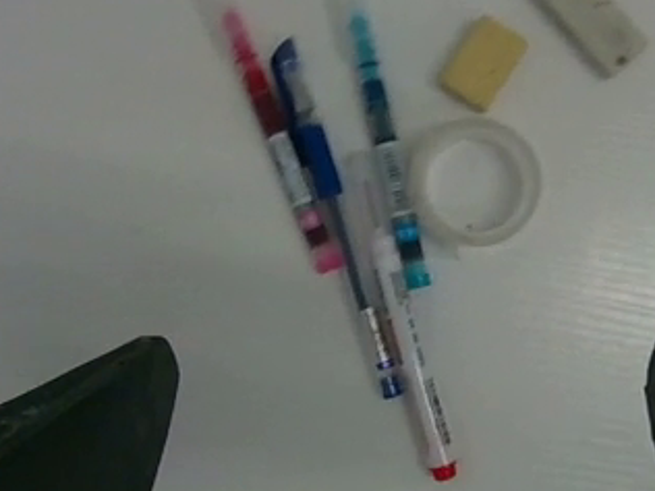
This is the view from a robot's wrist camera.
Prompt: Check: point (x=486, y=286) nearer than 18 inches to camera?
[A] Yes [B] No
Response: A

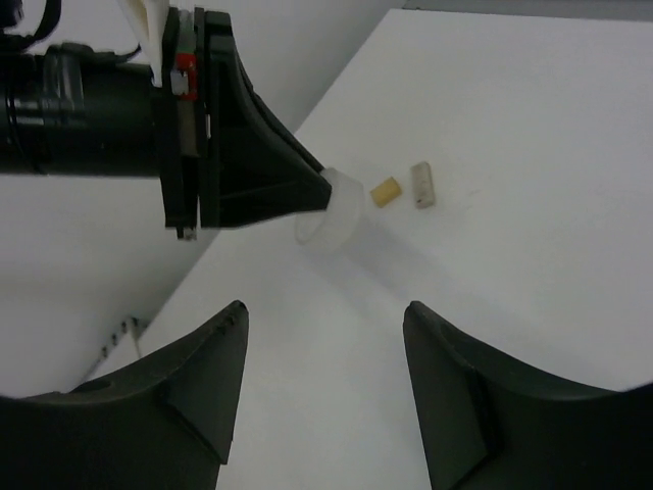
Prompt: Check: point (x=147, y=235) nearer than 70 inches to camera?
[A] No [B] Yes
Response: B

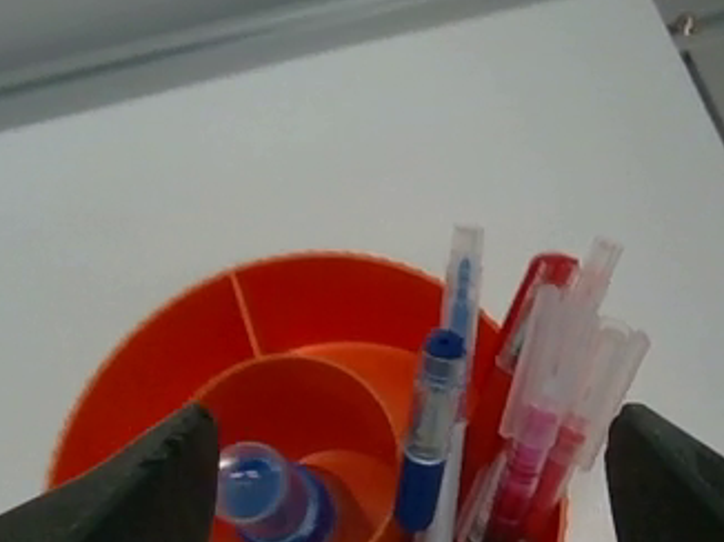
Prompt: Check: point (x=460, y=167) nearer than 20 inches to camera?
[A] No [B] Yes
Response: B

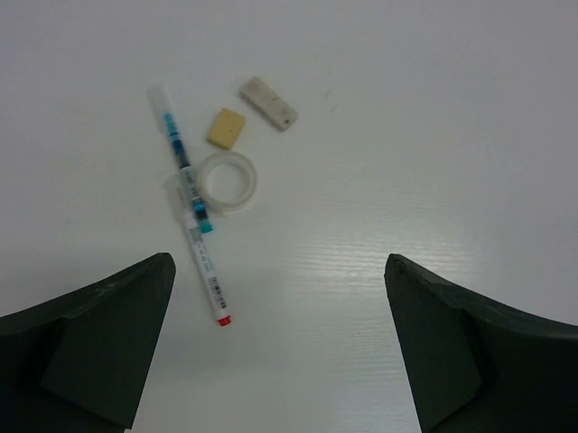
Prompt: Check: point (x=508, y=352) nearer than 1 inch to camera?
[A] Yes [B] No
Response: B

